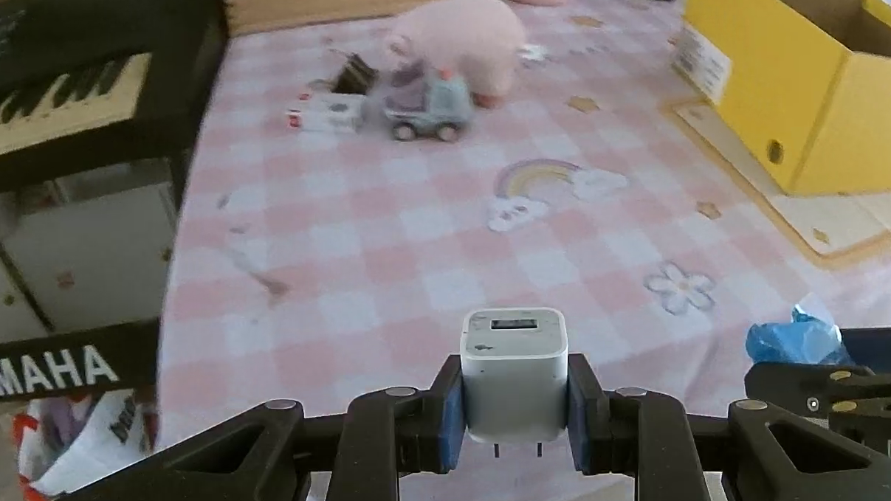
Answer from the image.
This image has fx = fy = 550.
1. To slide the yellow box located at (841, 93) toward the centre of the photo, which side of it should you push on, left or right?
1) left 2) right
2) right
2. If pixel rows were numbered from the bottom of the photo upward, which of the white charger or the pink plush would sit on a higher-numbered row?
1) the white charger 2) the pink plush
2) the pink plush
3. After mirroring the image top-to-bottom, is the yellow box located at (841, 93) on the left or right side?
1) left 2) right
2) right
